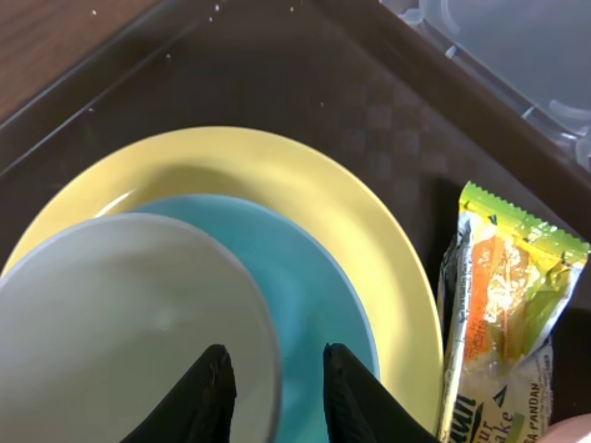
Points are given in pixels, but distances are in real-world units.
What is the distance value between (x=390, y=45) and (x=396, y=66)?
0.010m

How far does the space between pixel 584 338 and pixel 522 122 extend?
0.091 m

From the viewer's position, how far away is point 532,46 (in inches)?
7.75

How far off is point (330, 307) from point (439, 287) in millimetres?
53

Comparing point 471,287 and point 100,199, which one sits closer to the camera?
point 471,287

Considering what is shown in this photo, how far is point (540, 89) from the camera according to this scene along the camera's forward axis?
19.1 cm

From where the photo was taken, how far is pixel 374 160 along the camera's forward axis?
191mm

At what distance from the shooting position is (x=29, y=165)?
0.204 metres

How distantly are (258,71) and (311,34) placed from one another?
3.4cm

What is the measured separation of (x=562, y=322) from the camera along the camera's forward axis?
16.8 cm

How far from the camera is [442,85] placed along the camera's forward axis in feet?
0.626

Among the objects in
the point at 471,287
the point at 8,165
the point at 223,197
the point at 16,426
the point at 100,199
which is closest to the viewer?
the point at 16,426

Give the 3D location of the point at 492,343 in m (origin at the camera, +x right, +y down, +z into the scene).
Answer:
(0.076, 0.047, 0.160)

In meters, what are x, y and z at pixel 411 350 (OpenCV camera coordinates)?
(0.044, 0.049, 0.157)

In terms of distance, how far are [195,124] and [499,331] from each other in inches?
6.47

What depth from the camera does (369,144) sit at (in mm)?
194

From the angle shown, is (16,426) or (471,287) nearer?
(16,426)

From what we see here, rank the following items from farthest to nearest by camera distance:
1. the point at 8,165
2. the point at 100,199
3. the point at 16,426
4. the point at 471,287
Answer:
1. the point at 8,165
2. the point at 100,199
3. the point at 471,287
4. the point at 16,426

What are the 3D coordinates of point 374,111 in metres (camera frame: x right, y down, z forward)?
(0.037, -0.053, 0.198)

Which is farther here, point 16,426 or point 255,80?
point 255,80

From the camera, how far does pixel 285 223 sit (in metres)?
0.134

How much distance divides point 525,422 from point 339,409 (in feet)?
0.352

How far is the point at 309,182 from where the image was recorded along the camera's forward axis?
0.581 ft
